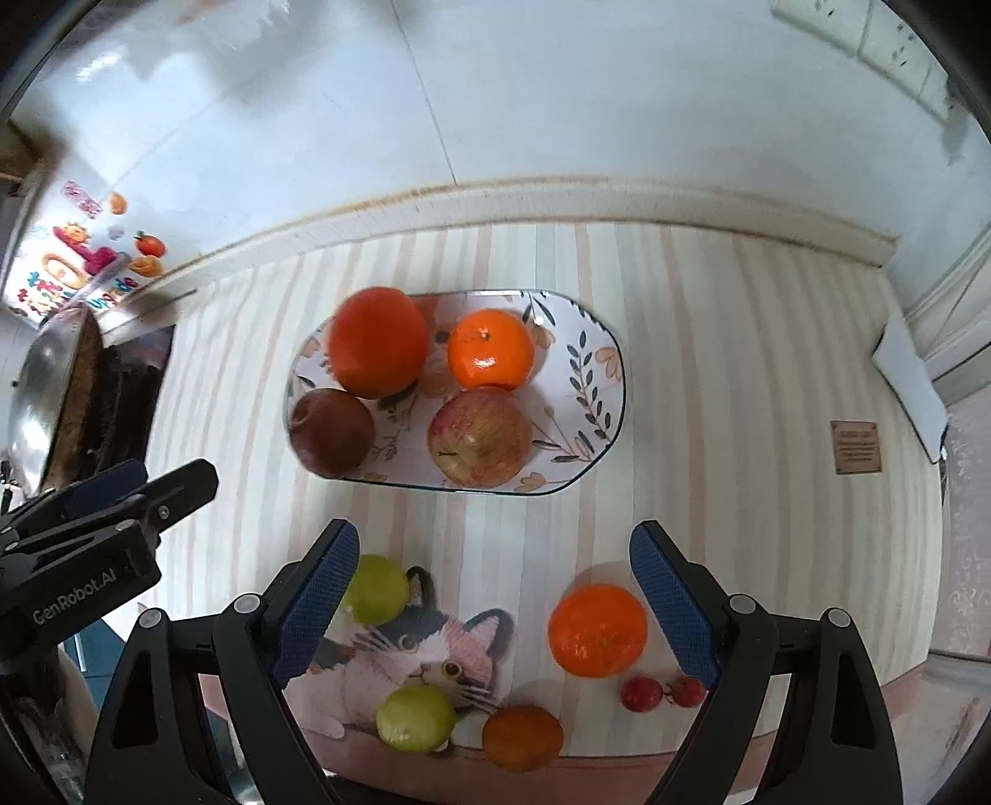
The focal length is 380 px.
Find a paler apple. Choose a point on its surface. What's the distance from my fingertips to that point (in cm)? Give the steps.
Where the fingertips would meet: at (494, 526), depth ≈ 12.9 cm
Paler apple: at (480, 436), depth ≈ 21.6 cm
Forward = object depth − fingertip depth = 21.6 − 12.9 = 8.7 cm
Right of the fingertips ≈ -0.7 cm
Down from the fingertips ≈ -2.8 cm
Straight-line distance = √(forward² + right² + down²) = √(8.7² + (-0.7)² + (-2.8)²) = 9.2 cm
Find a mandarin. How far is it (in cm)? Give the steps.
Pixel: (491, 349)
Opposite edges: (446, 348), (536, 350)
Span in the image = √((536 − 446)² + (350 − 348)²) = 90 px
Actual span ≈ 6.2 cm
Distance from the camera = focal length × actual span / span in the image = 380 × 6.2 / 90 = 26.2 cm
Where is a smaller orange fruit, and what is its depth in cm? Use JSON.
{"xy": [522, 737], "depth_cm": 18.1}
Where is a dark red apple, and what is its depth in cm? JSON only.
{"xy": [332, 433], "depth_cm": 24.3}
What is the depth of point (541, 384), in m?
0.288
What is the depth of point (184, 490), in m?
0.115
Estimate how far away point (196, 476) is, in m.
0.122
